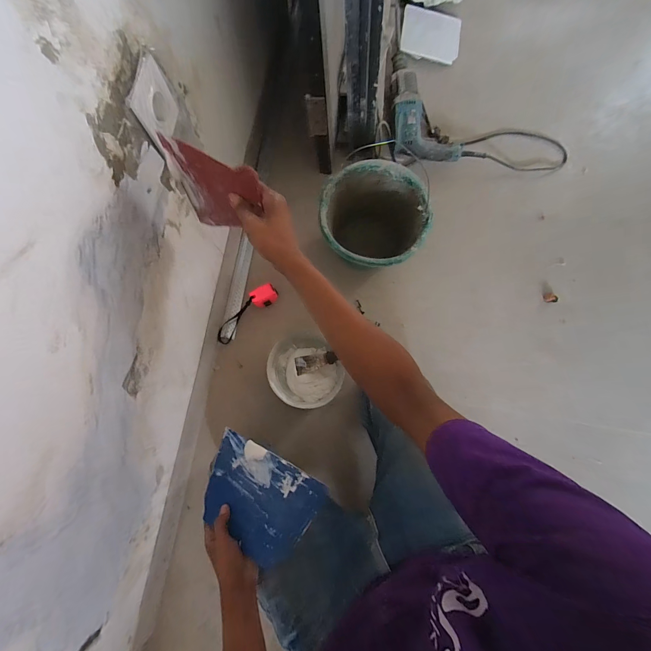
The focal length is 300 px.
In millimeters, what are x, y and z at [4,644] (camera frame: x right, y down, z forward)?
(-344, 342, 327)

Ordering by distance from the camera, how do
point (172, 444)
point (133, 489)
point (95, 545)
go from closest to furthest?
point (95, 545), point (133, 489), point (172, 444)

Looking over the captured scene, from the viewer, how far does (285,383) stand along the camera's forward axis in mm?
806

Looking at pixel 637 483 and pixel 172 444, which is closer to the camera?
pixel 172 444

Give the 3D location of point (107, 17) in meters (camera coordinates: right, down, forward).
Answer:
(-0.242, -0.341, 0.337)

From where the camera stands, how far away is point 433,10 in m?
1.036

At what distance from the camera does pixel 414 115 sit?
875 millimetres

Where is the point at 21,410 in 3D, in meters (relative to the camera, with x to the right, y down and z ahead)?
(-0.304, 0.085, 0.305)

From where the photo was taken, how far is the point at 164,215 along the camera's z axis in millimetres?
494

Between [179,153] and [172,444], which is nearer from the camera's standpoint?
[179,153]

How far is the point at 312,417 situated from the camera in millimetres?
776

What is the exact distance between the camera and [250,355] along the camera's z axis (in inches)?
32.30

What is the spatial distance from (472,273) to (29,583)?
3.519ft

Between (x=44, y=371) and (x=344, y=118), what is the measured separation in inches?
33.56

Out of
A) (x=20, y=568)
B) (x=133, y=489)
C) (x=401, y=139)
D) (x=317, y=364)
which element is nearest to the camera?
(x=20, y=568)

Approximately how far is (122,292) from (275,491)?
38.7 centimetres

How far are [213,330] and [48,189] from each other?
0.500 meters

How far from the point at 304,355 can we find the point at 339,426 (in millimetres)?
202

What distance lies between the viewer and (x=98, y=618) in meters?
0.477

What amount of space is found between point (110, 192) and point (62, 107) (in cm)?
9.2

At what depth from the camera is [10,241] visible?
273 mm

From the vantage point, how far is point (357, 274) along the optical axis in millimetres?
831

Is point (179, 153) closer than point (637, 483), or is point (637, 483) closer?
point (179, 153)
